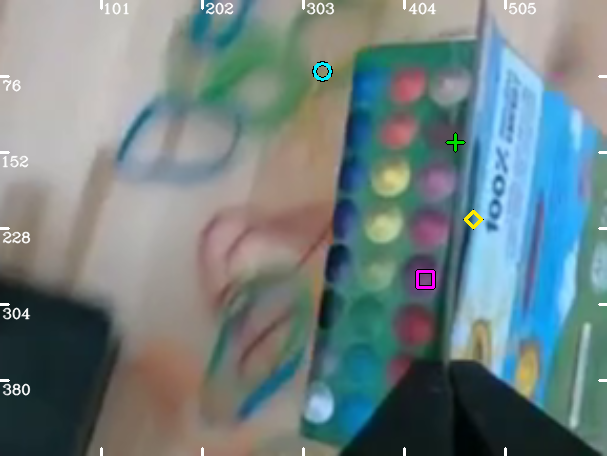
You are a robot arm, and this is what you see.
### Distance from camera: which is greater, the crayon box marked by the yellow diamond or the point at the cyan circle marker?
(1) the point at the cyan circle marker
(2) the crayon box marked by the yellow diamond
(1)

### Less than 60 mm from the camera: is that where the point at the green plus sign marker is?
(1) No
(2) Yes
(1)

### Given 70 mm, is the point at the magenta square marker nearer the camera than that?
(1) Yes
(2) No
(2)

